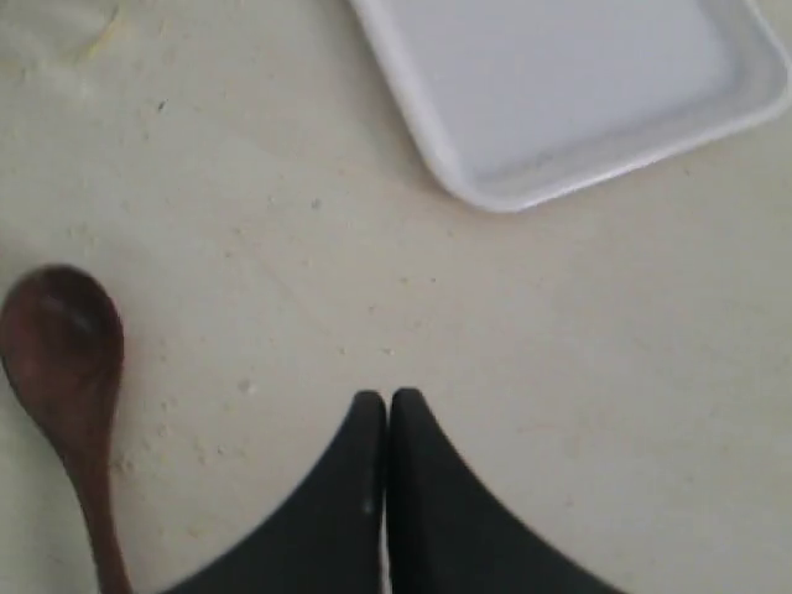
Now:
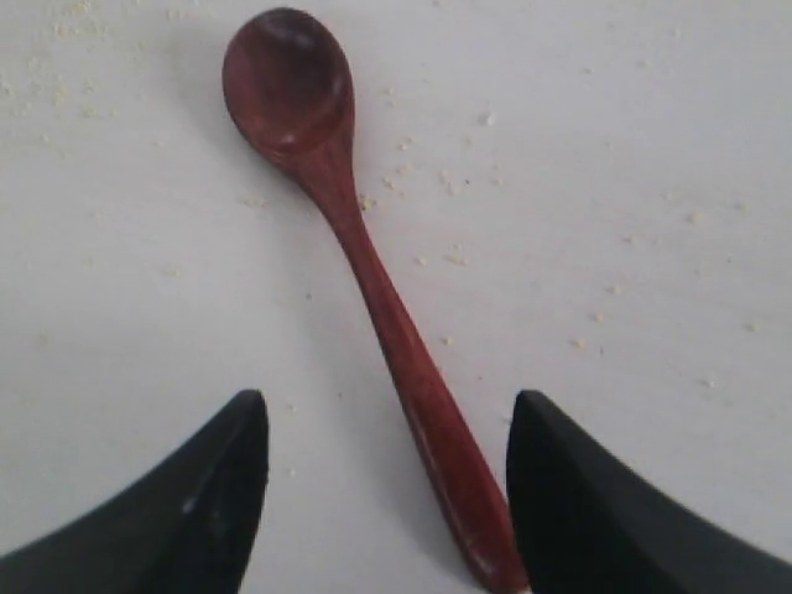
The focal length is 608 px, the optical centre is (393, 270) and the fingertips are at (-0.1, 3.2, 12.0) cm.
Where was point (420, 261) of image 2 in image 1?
[162, 529]
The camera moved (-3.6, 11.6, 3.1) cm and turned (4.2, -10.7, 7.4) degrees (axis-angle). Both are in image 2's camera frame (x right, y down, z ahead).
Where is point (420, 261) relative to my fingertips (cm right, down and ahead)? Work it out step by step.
In image 1: (162, 529)
Lens distortion: small
With the camera's turn undone = (162, 529) rotated by (-4.2, 10.7, -7.4) degrees = (316, 590)
Parallax in y = 590 − 261 = 329 px
Pixels from centre = 590 − 270 = 320 px
Depth = (focal length × move down − pixels from centre × move ahead) / parallax = (608 × 11.6 − 320 × 3.1) / 329 = (7052.8 − 992) / 329 = 6060.8 / 329 = 18.4 cm
Right of the camera = (x − centre x) × depth / focal length = (420 − 393) × 18.4 / 608 = 0.8 cm
Down from the camera = (y − centre y) × depth / focal length = (261 − 270) × 18.4 / 608 = -0.3 cm
Offset = (right, down, depth) − fingertips = (0.8, -0.3, 18.4) − (-0.1, 3.2, 12.0) = (0.9, -3.5, 6.4) cm
Between the fingers? no
